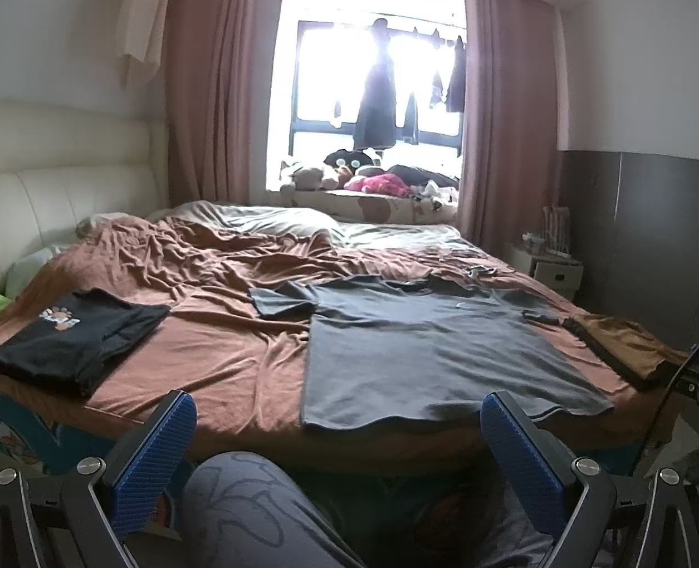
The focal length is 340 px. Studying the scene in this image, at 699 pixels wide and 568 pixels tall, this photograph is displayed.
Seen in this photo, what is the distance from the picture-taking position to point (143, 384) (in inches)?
17.59

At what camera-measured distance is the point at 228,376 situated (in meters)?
0.52

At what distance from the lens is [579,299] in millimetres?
1786

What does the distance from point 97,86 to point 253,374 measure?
5.089 feet

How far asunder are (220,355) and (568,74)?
2.67 metres

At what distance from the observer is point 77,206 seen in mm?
999

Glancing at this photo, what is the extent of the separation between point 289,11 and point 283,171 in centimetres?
124.3

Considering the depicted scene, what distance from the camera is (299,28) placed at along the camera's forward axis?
2150 mm

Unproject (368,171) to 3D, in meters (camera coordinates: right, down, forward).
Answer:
(0.136, -0.790, 2.318)

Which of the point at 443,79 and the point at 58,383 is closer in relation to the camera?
the point at 58,383

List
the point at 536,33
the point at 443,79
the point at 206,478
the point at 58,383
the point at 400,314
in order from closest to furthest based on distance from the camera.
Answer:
the point at 206,478
the point at 58,383
the point at 400,314
the point at 536,33
the point at 443,79

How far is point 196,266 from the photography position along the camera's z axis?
39.96 inches

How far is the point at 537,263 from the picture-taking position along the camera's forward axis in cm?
172.4

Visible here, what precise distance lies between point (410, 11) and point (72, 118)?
2.42 meters

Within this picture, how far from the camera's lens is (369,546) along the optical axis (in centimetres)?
46.4

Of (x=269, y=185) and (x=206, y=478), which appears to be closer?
(x=206, y=478)

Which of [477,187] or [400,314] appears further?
[477,187]

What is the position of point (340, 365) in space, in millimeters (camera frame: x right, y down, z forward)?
(-16, 138, 573)

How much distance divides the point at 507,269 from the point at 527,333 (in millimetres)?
487

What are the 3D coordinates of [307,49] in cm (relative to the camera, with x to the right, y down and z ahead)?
(-31.3, -184.8, 223.4)

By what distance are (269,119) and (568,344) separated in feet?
6.20

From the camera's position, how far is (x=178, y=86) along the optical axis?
1.61m

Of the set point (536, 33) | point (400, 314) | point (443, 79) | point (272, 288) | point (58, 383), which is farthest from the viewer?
point (443, 79)
